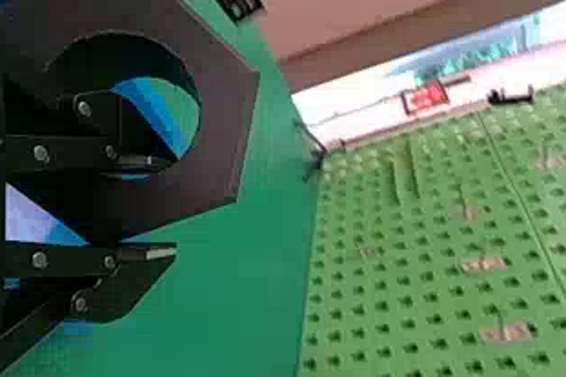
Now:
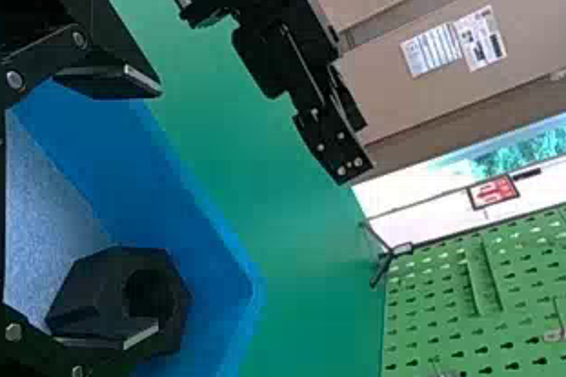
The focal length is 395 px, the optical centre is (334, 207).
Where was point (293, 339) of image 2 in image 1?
[224, 215]
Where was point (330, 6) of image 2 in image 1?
out of view
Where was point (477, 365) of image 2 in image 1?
[393, 241]
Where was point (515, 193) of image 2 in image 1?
[445, 99]
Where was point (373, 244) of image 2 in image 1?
[307, 143]
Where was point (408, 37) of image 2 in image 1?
out of view
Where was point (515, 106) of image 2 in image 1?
[457, 14]
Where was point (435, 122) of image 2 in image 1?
[378, 28]
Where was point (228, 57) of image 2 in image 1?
out of view
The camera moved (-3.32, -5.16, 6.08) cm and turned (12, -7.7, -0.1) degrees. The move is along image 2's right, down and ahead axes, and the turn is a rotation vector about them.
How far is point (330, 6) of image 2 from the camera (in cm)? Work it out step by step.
In image 1: out of view, so can't triangulate
Estimated depth ~ 240.1 cm
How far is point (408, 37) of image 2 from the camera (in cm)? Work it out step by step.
In image 1: out of view, so can't triangulate
Estimated depth ~ 234.6 cm
